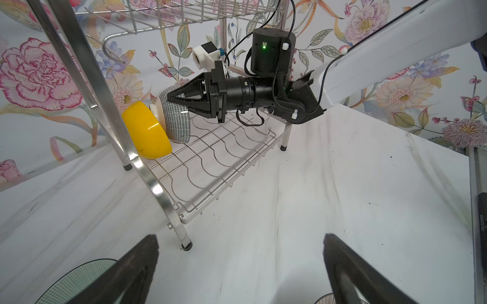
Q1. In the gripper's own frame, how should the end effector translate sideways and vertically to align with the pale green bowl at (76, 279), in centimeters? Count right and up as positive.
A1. (-20.3, -14.5)

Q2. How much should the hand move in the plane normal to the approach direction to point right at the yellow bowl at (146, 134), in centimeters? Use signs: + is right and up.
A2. (-15.6, -2.3)

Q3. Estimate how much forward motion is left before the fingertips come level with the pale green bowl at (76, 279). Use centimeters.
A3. 6.2

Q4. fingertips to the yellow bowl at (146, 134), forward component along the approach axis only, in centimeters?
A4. 20.7

